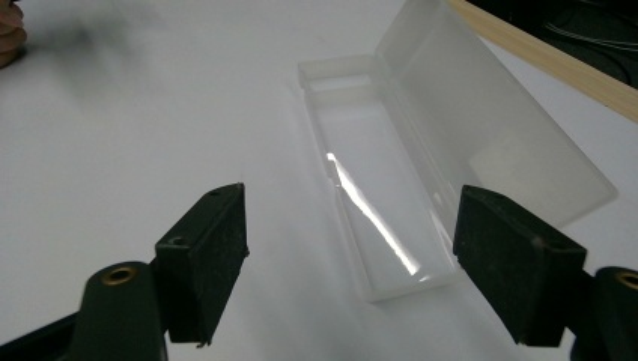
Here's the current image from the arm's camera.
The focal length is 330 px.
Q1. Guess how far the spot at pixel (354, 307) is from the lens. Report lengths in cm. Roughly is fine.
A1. about 19 cm

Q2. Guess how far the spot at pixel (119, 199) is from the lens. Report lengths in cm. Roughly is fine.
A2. about 23 cm

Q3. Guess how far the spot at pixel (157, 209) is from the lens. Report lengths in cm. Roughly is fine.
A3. about 23 cm

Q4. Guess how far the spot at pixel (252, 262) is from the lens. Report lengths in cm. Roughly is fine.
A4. about 21 cm

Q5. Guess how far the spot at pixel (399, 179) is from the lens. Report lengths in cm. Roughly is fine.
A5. about 25 cm

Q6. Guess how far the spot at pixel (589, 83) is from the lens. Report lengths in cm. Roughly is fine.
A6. about 32 cm

